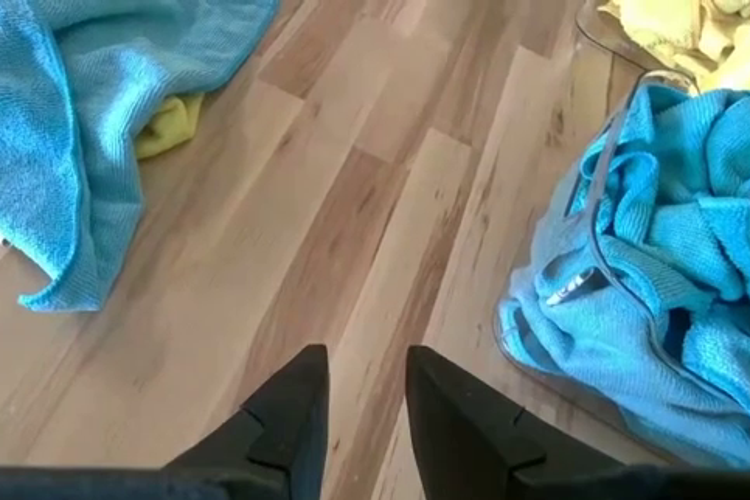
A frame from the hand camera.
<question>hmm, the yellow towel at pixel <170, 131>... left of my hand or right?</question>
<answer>Left</answer>
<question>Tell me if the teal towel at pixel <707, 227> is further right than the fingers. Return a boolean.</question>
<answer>True</answer>
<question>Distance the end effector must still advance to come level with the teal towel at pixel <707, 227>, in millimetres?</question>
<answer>129 mm</answer>
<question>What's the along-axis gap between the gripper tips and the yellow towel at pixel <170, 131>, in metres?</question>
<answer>0.212 m</answer>
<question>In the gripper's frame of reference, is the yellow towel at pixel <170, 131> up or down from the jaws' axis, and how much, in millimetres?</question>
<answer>Up: 39 mm</answer>
